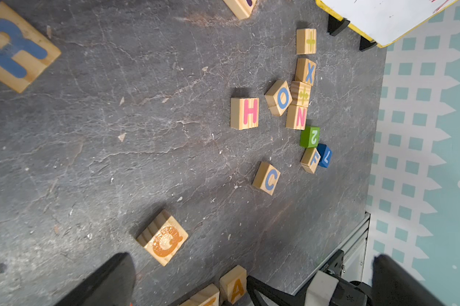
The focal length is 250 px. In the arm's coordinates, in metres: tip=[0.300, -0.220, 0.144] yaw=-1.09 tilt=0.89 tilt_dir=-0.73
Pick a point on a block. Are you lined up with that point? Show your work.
Block: pixel (2, 44)
Where the gripper would land if it went straight down: (116, 181)
Offset right in the picture ≈ -0.049 m
Offset up in the picture ≈ 0.084 m
Picture right, in the arm's axes = (cos(yaw), sin(yaw)) = (cos(-1.09), sin(-1.09)) = (0.462, -0.887)
Picture up, in the arm's axes = (-sin(yaw), cos(yaw)) = (0.887, 0.462)
Move = offset right × picture right + offset up × picture up = -0.049 × (0.462, -0.887) + 0.084 × (0.887, 0.462) = (0.052, 0.082) m
New position = tip + move = (0.300, -0.220) + (0.052, 0.082) = (0.352, -0.138) m
Length of the move = √(0.052² + 0.082²) = 0.097 m
Lined up (within 0.02 m)? 0.097 ≥ 0.02, so no
